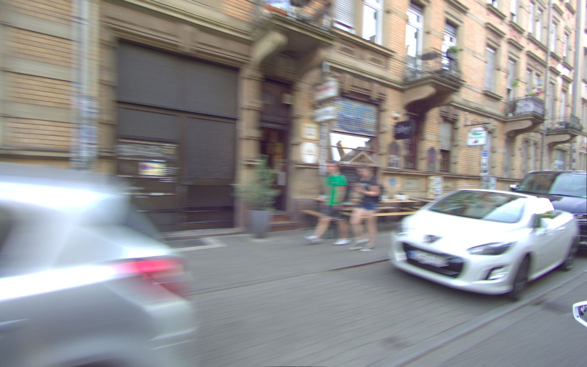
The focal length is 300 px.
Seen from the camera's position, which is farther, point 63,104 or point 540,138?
point 540,138

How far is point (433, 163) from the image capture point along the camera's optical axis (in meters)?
11.5

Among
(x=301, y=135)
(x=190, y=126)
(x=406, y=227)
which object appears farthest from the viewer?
(x=301, y=135)

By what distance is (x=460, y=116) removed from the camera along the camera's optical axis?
40.9 ft

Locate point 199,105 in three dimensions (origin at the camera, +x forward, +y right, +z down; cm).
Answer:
(661, -212, -169)

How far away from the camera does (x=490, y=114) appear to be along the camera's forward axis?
1385 cm

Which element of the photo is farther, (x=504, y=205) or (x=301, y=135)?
(x=301, y=135)

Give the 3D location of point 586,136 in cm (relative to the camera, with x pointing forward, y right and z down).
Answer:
(2267, 2190, -356)

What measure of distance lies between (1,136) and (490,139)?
664 inches

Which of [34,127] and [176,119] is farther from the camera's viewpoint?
[176,119]

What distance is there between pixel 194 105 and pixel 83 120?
81.6 inches

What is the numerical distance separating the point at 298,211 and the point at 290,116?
238 cm

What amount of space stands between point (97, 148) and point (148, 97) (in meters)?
1.40

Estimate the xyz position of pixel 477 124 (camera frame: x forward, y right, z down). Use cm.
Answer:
(1336, 807, -263)

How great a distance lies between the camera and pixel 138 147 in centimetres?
594

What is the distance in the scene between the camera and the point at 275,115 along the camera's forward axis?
7.73 metres

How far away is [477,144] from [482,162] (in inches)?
53.1

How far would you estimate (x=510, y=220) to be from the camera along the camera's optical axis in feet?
14.0

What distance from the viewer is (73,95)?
5165 mm

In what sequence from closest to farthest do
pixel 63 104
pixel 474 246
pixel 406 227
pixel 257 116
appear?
1. pixel 474 246
2. pixel 406 227
3. pixel 63 104
4. pixel 257 116

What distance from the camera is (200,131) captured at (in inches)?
260

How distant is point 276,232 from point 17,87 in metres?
5.19

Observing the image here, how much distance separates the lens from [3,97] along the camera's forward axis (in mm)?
4660
